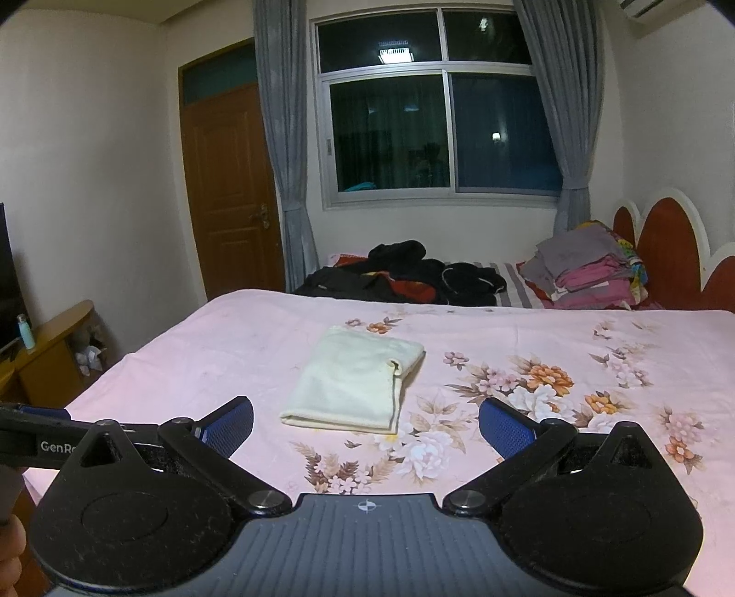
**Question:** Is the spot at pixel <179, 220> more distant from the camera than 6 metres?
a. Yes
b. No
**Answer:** b

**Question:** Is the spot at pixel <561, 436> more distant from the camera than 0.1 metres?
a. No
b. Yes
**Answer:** a

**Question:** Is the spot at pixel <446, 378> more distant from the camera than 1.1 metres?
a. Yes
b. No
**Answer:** b

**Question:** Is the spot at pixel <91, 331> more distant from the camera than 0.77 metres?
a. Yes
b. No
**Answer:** a

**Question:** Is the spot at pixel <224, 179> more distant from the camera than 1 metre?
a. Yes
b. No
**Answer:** a

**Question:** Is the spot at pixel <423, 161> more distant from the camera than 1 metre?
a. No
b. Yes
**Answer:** b

